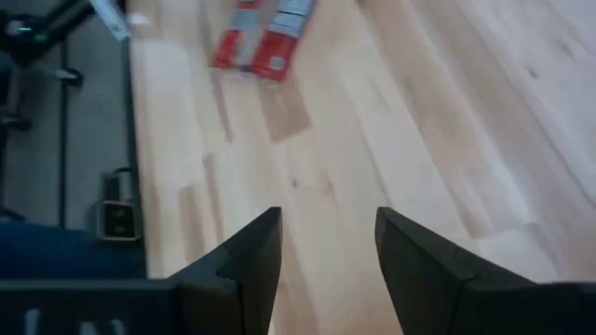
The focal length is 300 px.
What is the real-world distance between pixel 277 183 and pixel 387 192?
0.108 m

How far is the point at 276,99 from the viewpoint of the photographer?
33.0 centimetres

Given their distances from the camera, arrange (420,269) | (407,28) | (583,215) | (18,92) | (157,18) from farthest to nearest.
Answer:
(18,92)
(157,18)
(407,28)
(583,215)
(420,269)

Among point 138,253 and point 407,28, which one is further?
point 138,253

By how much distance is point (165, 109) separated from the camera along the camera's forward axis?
39.9 centimetres

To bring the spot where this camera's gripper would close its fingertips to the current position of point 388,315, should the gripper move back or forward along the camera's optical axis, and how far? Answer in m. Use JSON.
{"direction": "forward", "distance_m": 0.123}

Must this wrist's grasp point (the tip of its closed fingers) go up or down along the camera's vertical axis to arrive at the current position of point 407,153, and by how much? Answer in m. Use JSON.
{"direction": "up", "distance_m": 0.032}

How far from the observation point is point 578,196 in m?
0.204

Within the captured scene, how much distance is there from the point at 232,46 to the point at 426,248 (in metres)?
0.345

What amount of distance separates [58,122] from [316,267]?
92.38 inches

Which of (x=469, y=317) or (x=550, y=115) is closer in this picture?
(x=469, y=317)

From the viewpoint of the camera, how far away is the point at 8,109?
2114 mm

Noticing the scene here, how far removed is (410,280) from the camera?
0.256 feet

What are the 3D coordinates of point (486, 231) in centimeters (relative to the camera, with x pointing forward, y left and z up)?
(22.1, -13.9, -4.6)

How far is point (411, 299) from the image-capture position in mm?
78

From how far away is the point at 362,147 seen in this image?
10.88 inches

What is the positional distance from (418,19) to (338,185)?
0.588 ft

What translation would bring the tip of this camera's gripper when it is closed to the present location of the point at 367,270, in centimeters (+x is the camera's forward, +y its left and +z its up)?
(13.8, -4.5, -6.6)

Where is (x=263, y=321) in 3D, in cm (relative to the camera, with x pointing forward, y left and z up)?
(7.8, 1.0, -4.0)

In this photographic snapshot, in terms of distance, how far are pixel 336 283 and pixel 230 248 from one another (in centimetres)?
20.4

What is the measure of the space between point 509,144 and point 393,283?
0.201m

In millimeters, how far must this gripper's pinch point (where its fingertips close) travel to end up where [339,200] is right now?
165

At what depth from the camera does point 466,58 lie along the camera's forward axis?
0.259 metres

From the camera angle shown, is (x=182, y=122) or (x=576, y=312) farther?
(x=182, y=122)

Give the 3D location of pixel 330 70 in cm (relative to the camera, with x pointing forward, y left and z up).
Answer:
(31.2, -3.1, 10.3)

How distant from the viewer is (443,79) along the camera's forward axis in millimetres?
263

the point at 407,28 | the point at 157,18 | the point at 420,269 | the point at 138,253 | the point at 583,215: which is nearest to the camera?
the point at 420,269
